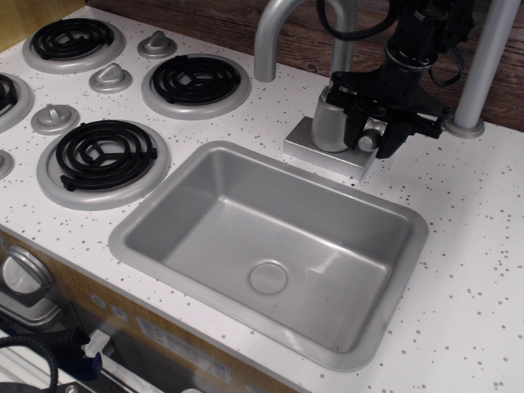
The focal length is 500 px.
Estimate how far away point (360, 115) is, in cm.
41.9
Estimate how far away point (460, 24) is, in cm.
34.1
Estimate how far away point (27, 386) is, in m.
0.261
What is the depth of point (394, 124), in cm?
42.0
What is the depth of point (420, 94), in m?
0.413
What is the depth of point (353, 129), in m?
0.435
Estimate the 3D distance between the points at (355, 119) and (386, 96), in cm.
3.5
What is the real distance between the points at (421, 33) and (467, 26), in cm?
3.7
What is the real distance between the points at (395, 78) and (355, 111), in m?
0.047
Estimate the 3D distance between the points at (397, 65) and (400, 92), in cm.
3.2
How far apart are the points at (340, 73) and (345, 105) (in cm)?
2.8
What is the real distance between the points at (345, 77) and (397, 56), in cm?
5.7
